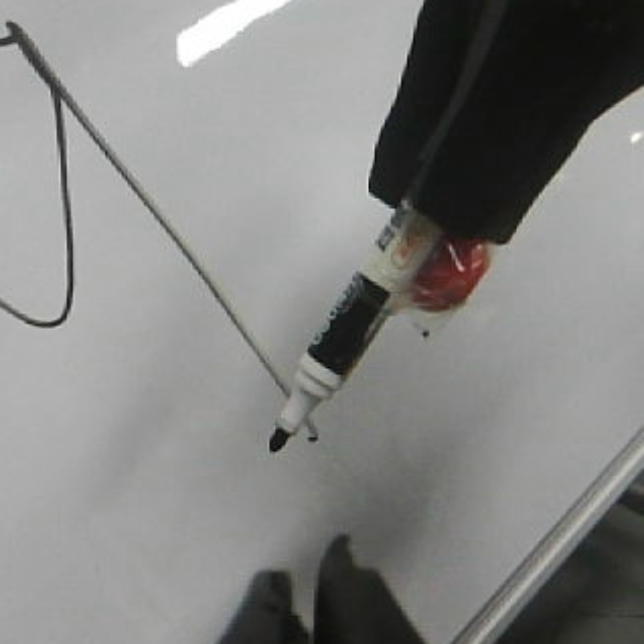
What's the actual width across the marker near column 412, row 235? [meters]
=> 0.013 m, roughly.
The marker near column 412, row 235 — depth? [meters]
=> Maybe 0.263 m.
